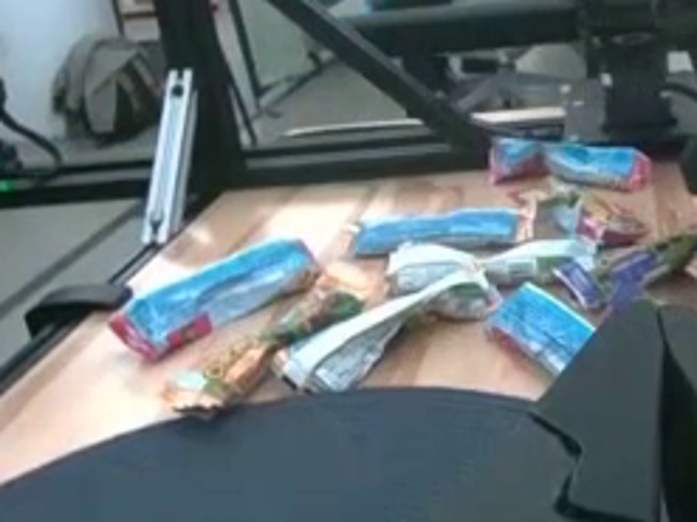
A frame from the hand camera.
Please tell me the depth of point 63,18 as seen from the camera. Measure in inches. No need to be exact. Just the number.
160
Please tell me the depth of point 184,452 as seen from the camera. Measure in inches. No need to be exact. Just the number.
18
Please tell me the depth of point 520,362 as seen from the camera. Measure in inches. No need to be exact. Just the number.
18
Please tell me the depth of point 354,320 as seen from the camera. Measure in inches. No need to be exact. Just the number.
20
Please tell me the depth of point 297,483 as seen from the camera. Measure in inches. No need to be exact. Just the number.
16
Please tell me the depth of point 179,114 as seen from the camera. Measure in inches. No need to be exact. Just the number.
30
